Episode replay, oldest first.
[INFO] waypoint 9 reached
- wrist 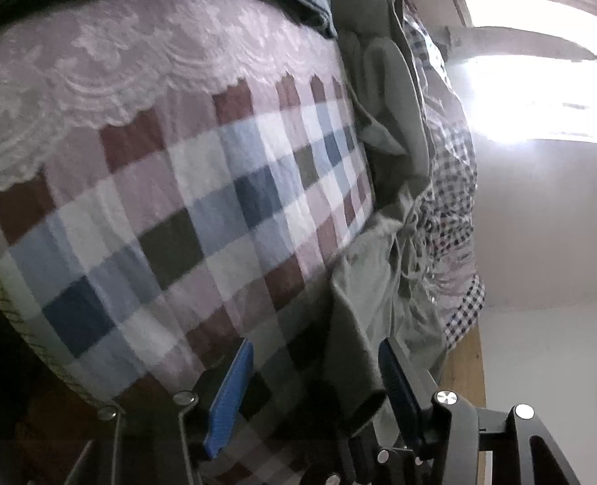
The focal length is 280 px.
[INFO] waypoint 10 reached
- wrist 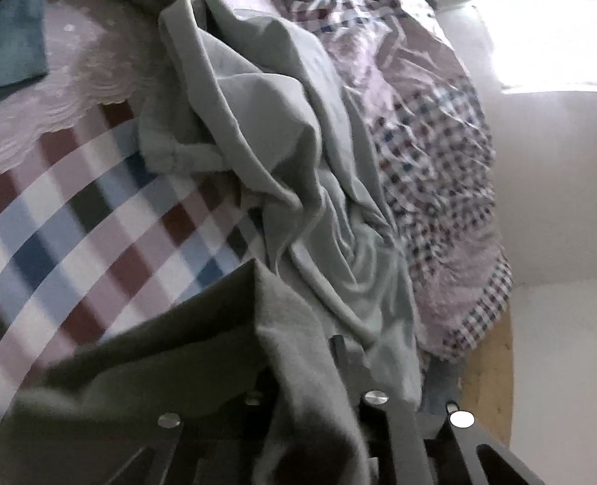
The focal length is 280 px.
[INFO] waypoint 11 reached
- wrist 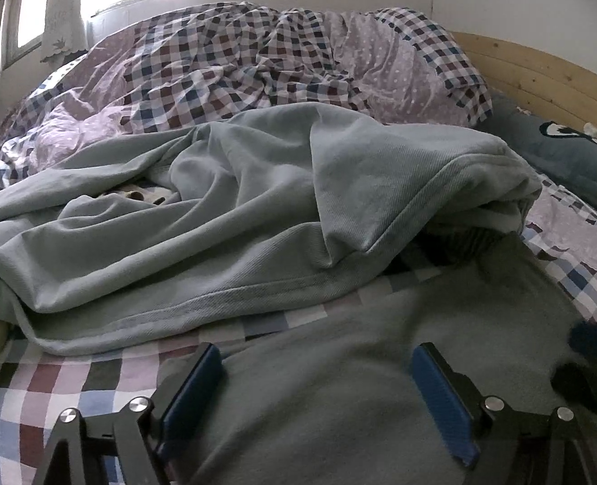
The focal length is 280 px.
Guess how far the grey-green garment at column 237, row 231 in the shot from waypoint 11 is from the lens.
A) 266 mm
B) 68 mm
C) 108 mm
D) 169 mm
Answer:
D
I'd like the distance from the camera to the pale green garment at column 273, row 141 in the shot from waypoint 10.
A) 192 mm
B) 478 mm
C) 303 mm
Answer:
A
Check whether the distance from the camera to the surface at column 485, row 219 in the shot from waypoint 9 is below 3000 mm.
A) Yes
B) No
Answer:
A
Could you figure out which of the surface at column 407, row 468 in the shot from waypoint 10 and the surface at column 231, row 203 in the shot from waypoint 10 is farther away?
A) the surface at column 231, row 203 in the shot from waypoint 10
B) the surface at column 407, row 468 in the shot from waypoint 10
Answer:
A
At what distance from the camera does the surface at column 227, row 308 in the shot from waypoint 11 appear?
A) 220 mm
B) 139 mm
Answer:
B
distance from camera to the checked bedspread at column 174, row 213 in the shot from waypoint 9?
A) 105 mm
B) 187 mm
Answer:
A
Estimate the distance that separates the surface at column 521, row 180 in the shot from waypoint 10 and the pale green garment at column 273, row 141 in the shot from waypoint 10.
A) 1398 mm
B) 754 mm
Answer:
A
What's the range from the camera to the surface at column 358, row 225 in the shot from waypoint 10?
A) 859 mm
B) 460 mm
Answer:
B
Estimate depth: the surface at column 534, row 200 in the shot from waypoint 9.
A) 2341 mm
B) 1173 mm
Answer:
B
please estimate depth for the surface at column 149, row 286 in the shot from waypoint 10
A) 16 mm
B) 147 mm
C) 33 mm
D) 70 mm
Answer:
B
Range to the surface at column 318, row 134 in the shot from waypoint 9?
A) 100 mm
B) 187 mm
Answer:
B
